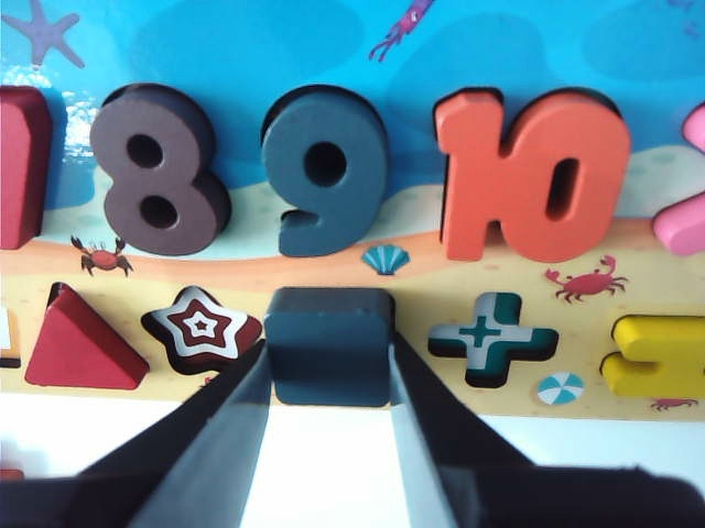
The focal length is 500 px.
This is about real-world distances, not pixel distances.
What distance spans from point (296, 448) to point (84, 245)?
97 millimetres

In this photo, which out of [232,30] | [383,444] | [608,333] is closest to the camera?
[232,30]

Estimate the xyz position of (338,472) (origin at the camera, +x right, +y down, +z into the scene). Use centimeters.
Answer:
(-0.7, 7.5, 17.9)

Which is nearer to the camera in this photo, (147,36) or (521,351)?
(147,36)

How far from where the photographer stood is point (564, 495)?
0.150 ft

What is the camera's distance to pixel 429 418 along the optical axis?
0.264ft

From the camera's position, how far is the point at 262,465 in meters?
0.182

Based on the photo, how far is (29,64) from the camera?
11.0 centimetres

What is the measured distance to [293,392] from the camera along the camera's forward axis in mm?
129

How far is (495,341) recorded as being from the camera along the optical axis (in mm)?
144

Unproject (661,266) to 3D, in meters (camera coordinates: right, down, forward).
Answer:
(0.076, 0.001, 0.126)

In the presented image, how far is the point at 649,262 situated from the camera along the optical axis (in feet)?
0.414

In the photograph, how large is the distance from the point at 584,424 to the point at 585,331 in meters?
0.042

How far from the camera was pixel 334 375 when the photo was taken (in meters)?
0.125

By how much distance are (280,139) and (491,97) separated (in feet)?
0.148

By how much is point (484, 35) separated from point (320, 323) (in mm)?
72

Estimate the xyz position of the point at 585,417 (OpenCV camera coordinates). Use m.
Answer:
(0.070, 0.048, 0.156)

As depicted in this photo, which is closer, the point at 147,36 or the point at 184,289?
the point at 147,36

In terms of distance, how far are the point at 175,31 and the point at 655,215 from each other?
0.115 metres

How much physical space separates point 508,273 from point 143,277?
0.100 m

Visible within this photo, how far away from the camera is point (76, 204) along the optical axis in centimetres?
12.9

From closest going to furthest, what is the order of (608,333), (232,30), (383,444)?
(232,30) → (608,333) → (383,444)
